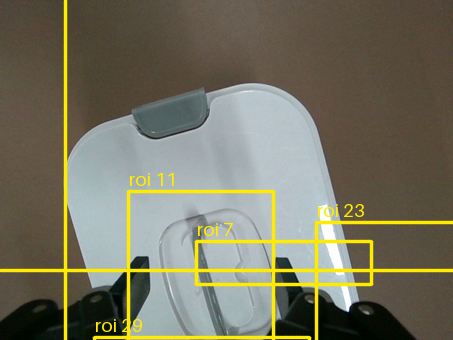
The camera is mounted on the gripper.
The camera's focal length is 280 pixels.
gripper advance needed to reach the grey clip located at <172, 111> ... 2.9 inches
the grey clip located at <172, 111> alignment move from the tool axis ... left 1.5 inches; up 4.2 inches
